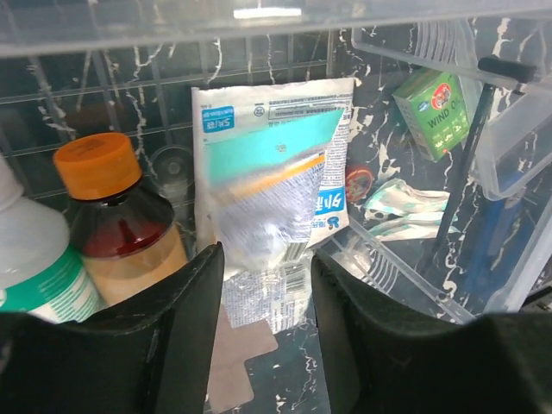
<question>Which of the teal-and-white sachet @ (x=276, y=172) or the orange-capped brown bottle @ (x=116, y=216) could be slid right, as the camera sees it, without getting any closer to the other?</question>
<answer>The teal-and-white sachet.</answer>
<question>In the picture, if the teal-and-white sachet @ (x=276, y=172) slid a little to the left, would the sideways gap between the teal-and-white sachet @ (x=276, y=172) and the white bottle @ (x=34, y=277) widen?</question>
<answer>No.</answer>
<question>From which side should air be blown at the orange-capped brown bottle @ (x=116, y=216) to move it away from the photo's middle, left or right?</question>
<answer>Right.</answer>
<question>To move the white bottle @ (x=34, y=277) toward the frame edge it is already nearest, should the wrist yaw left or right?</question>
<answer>Right.</answer>
